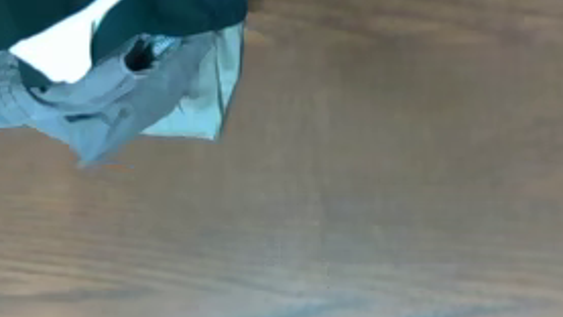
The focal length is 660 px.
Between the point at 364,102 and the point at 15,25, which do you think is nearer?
the point at 15,25

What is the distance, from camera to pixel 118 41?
0.396 meters

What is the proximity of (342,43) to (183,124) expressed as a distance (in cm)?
13.0

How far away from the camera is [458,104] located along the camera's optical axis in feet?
1.535

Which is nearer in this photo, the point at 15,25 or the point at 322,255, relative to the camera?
the point at 15,25

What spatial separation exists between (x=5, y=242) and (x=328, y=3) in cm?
30.0

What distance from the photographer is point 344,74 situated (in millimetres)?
480

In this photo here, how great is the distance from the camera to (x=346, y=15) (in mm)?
486

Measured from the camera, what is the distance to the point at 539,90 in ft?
1.521

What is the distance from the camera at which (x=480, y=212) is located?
1.496 ft

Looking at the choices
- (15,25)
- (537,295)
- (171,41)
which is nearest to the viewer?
(15,25)

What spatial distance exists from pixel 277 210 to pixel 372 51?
0.439 feet

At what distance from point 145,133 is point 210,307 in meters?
0.133

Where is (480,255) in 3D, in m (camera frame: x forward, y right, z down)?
(0.452, 0.135, 0.065)

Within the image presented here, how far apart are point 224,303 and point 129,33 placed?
198mm

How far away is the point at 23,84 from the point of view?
41.5 centimetres

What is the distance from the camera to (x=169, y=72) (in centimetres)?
43.2

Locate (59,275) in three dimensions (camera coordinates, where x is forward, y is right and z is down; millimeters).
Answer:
(481, -162, 85)

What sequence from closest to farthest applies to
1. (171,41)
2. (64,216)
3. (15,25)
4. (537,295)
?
(15,25)
(171,41)
(537,295)
(64,216)

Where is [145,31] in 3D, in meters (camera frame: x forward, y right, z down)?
(0.401, -0.084, -0.078)

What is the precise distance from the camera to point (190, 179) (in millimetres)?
480

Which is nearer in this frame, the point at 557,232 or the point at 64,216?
the point at 557,232

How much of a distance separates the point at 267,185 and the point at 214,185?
3.8 centimetres
